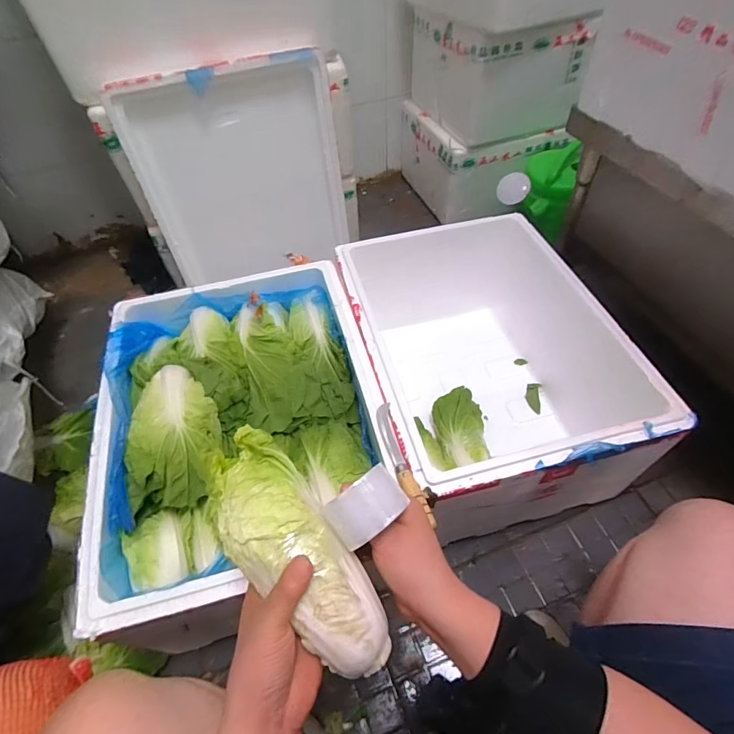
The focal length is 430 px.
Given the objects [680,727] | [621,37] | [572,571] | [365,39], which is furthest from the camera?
[365,39]

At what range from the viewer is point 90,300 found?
1.347 metres

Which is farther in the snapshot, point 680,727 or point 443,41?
point 443,41

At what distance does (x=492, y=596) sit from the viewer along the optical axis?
78.9cm

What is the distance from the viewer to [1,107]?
1179 millimetres

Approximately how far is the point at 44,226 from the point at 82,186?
0.177 m

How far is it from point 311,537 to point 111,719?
0.229m

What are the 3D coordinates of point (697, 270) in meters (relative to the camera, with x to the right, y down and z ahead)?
(0.557, -0.163, 0.726)

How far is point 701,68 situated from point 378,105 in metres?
1.158

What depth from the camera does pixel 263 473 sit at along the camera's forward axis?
364mm

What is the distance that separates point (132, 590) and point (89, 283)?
131.9 centimetres

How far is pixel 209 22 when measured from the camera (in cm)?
83.0

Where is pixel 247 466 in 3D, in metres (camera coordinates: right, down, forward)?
(-0.103, 0.086, 0.370)

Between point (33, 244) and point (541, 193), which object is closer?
point (541, 193)

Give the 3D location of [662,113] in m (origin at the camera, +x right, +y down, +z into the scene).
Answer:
(0.445, -0.383, 0.649)

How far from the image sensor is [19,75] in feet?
3.792

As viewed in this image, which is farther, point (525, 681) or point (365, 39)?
point (365, 39)

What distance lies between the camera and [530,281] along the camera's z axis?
39.69 inches

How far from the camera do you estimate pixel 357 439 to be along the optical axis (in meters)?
0.753

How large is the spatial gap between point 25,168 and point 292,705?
62.35 inches

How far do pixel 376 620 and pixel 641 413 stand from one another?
638 millimetres

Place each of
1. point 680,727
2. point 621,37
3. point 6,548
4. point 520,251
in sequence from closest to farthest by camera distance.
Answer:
1. point 680,727
2. point 6,548
3. point 621,37
4. point 520,251

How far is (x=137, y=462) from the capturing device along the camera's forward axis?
24.98 inches
